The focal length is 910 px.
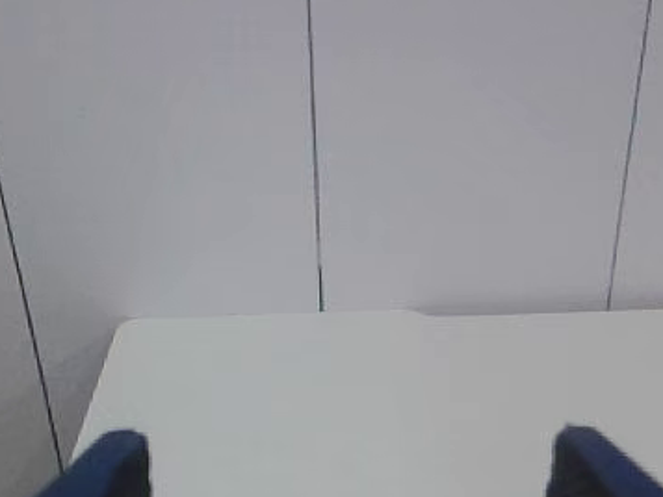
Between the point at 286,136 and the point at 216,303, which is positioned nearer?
the point at 286,136

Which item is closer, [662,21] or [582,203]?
[662,21]

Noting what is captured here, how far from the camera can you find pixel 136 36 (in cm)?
109.2

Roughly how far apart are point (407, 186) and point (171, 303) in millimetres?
369

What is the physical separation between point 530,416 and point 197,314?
19.08 inches

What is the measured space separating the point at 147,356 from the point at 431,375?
1.231ft

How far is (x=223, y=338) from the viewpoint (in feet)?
4.092

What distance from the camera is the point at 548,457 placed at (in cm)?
101.7

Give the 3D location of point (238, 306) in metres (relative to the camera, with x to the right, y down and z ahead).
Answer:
(-0.131, 0.083, 1.288)

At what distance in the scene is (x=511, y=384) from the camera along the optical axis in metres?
1.139

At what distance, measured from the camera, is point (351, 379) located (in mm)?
1159

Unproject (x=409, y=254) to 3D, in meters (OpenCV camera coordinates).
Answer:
(0.108, 0.009, 1.260)

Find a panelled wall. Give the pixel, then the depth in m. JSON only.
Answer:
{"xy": [480, 62], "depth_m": 1.134}

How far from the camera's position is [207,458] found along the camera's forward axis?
102.9cm

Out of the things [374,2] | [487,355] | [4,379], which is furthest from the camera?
[4,379]

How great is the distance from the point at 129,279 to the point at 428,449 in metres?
0.486

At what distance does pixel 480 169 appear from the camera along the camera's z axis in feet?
3.949

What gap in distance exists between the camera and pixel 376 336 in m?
1.244
